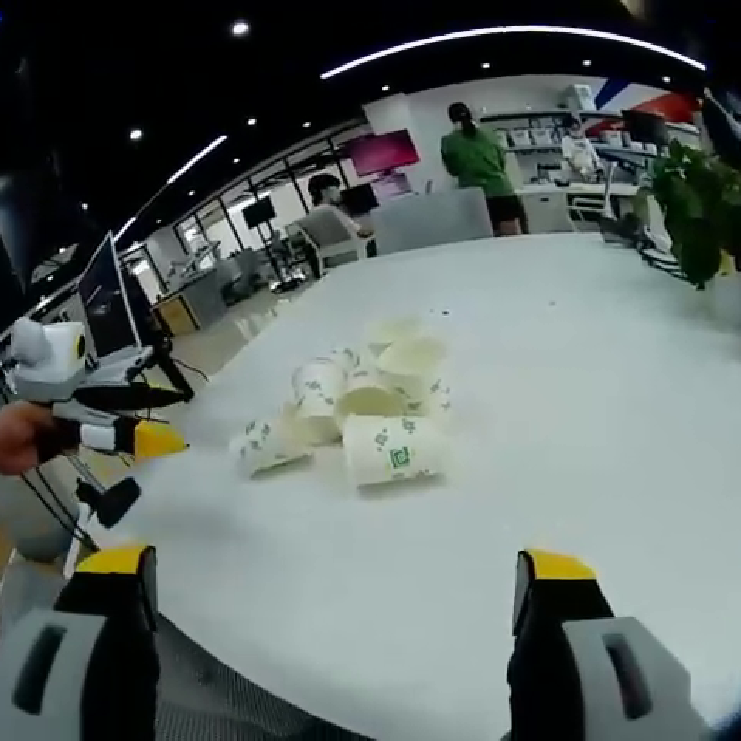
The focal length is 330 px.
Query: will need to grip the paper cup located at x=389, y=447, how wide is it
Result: Approximately 55 millimeters.
